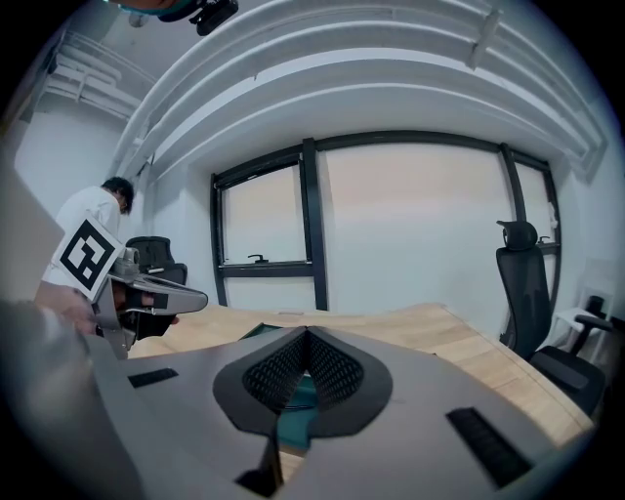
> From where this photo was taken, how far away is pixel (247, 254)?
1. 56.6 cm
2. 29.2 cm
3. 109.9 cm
3
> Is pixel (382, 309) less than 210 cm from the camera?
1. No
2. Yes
2
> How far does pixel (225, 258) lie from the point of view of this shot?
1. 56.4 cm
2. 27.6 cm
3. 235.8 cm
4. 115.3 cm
4
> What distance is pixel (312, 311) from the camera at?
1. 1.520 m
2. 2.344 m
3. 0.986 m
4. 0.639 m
4
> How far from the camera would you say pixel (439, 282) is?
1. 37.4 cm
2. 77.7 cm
2
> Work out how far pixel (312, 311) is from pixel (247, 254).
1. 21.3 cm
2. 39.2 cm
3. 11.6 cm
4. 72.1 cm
4
